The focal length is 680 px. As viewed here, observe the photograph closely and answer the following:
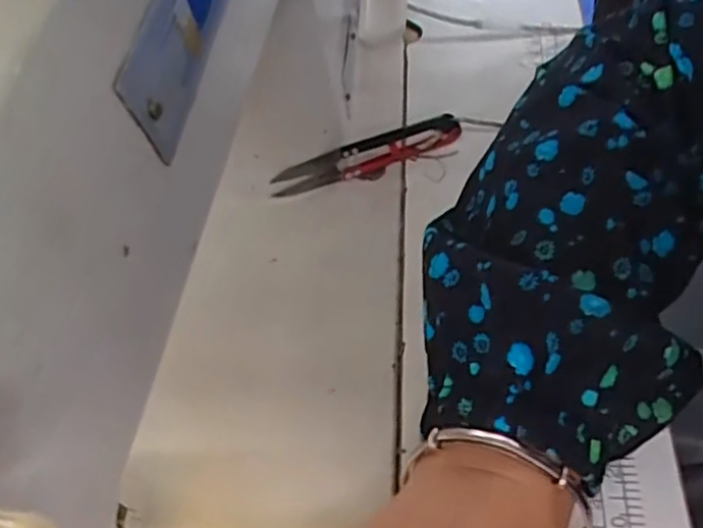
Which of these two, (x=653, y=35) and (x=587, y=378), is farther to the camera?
(x=653, y=35)

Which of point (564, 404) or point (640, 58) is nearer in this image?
point (564, 404)

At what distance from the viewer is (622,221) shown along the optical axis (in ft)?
0.859

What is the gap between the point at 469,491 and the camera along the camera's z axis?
215 millimetres

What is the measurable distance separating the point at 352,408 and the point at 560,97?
165mm

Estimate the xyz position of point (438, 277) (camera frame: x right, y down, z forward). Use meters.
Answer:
(0.034, 0.005, 0.266)

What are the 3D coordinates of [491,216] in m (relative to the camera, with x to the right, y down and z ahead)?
(0.061, -0.021, 0.295)

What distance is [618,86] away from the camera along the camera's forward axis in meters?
0.280

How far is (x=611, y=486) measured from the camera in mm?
271

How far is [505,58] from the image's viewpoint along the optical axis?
1.402 ft

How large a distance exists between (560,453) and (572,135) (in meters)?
0.129

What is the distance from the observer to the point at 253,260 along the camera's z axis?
35.1 centimetres

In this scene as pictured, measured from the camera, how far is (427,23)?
1.380 feet

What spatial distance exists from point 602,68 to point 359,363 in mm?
168

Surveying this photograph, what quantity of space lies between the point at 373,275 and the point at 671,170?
0.471ft

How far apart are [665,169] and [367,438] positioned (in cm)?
16.7

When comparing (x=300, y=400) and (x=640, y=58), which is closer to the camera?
(x=640, y=58)

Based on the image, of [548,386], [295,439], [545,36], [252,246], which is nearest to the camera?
[548,386]

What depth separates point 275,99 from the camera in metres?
0.326

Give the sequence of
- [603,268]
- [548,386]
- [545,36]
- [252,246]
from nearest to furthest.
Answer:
1. [548,386]
2. [603,268]
3. [252,246]
4. [545,36]

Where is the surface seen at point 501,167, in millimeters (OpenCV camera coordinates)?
(67, -43, 301)

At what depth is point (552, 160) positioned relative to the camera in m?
0.281

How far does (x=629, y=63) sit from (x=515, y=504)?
18.5 cm
